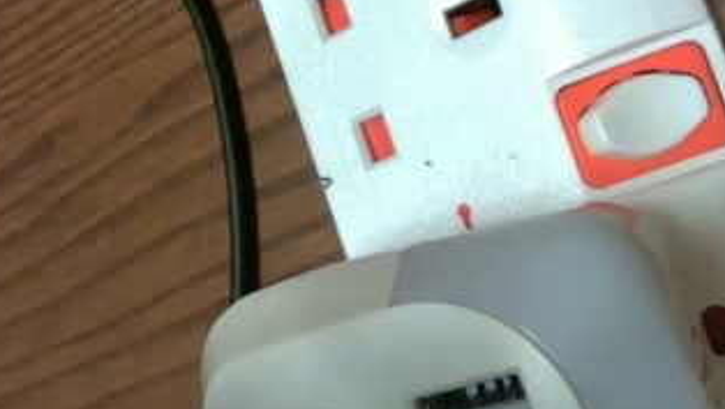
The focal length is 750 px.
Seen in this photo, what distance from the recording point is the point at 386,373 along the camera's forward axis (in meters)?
0.085

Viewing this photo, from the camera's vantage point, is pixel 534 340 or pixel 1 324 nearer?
pixel 534 340

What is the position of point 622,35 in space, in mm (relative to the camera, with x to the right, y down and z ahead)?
(36, -23, 103)

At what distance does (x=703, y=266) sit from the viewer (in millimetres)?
100

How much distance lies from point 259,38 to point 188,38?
20 mm

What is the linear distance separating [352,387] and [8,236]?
0.154 m

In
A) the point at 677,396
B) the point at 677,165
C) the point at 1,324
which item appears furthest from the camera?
the point at 1,324

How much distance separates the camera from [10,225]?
0.680 feet

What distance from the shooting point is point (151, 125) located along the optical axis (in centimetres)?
18.0

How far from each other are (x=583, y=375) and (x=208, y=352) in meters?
0.053

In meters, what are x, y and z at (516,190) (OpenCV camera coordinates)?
(0.023, -0.002, 0.110)

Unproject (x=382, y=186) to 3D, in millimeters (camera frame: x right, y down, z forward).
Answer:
(3, -3, 121)

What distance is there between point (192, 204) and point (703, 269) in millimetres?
114

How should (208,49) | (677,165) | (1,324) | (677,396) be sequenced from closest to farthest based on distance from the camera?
1. (677,396)
2. (677,165)
3. (208,49)
4. (1,324)

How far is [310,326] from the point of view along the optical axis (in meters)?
0.091

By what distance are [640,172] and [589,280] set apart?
32mm

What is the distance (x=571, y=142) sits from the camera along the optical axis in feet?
0.346

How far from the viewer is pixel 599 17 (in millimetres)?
104

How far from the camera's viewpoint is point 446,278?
0.275 feet

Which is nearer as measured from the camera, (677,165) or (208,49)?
(677,165)

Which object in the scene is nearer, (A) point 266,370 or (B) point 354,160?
(A) point 266,370

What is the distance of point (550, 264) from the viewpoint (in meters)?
0.080
